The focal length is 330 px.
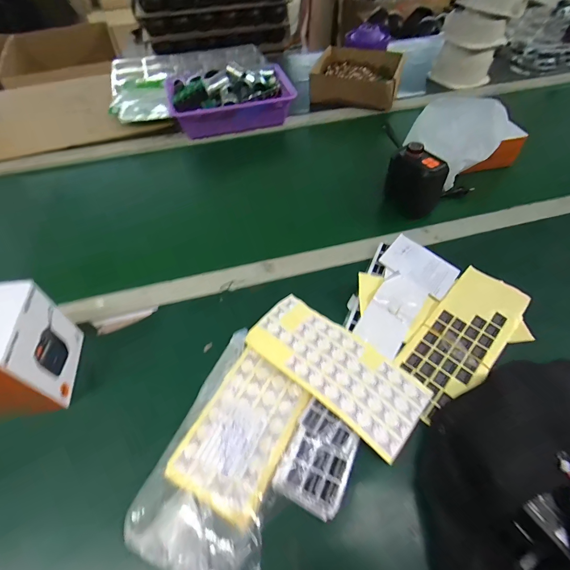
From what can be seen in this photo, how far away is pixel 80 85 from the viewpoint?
0.922 m

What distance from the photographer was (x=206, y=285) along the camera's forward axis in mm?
482

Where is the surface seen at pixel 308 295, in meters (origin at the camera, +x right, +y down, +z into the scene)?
(0.035, 0.015, 0.498)

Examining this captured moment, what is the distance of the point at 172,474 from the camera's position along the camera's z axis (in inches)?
12.84

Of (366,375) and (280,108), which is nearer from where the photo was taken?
(366,375)

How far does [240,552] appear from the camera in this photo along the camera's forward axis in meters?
0.279

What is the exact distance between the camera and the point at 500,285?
45.3 cm

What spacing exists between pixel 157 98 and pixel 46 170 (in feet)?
1.034

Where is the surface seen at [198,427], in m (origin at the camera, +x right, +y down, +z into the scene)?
(-0.093, 0.153, 0.354)

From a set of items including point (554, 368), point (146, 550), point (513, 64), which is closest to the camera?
point (146, 550)

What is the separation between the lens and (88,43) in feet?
5.128

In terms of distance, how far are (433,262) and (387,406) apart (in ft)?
0.753

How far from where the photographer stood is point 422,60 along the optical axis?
0.949m

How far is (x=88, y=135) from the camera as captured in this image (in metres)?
0.732

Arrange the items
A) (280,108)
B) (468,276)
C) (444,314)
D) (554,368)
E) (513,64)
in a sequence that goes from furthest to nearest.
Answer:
(513,64)
(280,108)
(468,276)
(444,314)
(554,368)

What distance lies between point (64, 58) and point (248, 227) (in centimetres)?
136.0

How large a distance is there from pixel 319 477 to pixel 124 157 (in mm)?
742

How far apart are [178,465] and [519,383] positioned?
354mm

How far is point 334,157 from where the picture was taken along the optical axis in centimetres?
83.3

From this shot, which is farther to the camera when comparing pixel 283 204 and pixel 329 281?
pixel 283 204

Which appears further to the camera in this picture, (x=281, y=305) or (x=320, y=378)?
(x=281, y=305)

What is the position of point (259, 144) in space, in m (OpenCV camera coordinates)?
(-0.076, -0.418, 0.978)

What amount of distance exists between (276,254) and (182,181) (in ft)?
1.333
